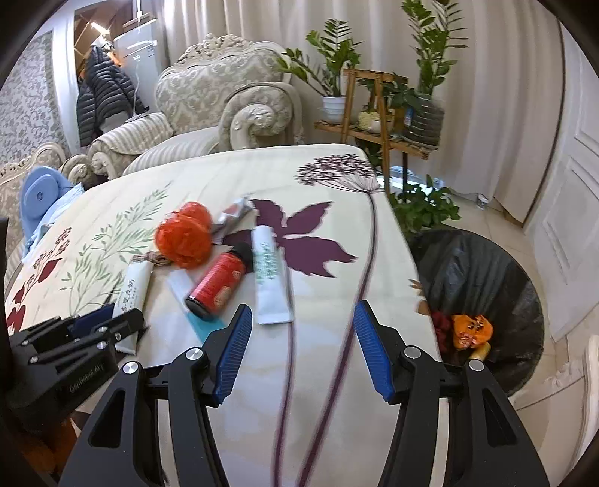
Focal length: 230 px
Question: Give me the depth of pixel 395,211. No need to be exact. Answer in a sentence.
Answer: The camera sees pixel 395,211 at a depth of 887 mm.

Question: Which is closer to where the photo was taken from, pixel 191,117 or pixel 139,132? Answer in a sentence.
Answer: Pixel 191,117 and pixel 139,132 differ in depth, and the closer of them is pixel 139,132.

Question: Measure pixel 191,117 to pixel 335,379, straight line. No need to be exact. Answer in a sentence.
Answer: Measured in 3D, the distance from pixel 191,117 to pixel 335,379 is 1766 mm.

